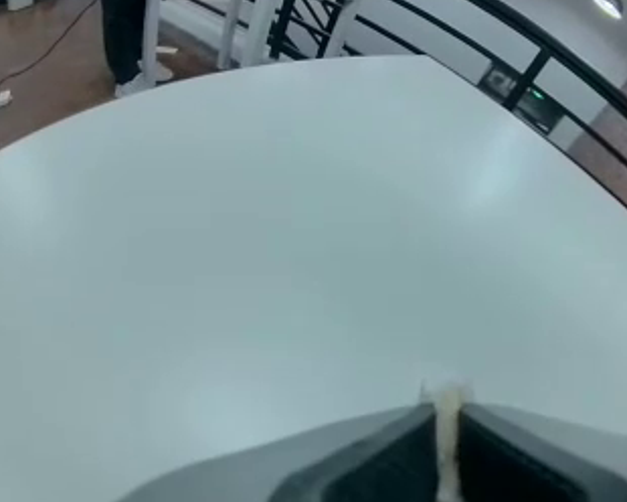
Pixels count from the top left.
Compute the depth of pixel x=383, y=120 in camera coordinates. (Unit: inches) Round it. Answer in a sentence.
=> From where the picture was taken, pixel x=383, y=120 is about 10 inches away.
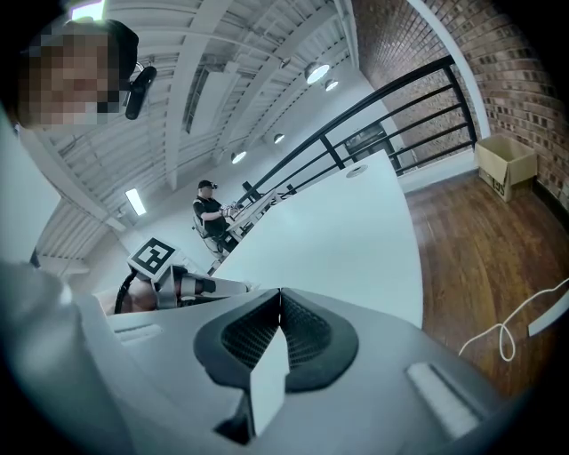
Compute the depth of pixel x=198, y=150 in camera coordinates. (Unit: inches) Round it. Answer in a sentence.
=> From where the picture was taken, pixel x=198, y=150 is about 127 inches away.
